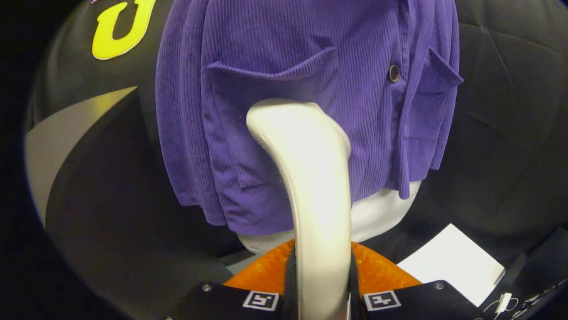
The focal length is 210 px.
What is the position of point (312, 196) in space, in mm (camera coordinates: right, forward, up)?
(16, 119, -25)

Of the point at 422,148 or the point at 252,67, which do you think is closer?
the point at 252,67

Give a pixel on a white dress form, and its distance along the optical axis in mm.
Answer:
(382, 212), 292 mm

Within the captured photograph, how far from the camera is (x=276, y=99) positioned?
0.167 m

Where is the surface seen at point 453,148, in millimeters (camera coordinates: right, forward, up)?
(564, 522, 41)

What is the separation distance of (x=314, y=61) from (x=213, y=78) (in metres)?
0.091

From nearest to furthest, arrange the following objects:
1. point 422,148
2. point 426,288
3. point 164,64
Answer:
point 426,288
point 164,64
point 422,148

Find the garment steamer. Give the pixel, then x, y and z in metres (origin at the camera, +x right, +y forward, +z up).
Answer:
[313, 185], at (0.017, 0.121, -0.017)

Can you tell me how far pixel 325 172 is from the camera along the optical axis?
0.407ft

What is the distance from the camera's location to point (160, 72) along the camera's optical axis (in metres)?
0.168

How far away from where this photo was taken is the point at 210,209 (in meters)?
0.242

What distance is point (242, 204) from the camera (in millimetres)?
226

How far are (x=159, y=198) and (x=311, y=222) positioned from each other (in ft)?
2.047

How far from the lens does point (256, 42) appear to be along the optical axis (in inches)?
5.95

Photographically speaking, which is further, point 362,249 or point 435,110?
point 435,110

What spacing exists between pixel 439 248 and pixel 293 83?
0.673m

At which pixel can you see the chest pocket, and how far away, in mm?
(266, 80), 159 mm

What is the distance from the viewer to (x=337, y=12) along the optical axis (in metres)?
0.144

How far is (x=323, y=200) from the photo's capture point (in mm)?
118

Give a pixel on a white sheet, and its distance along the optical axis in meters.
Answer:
[457, 269], 0.363 meters

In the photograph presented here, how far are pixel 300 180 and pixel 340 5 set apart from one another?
7.44 inches

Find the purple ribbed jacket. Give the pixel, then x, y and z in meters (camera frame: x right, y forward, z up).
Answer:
[303,45], at (0.013, 0.159, 0.118)
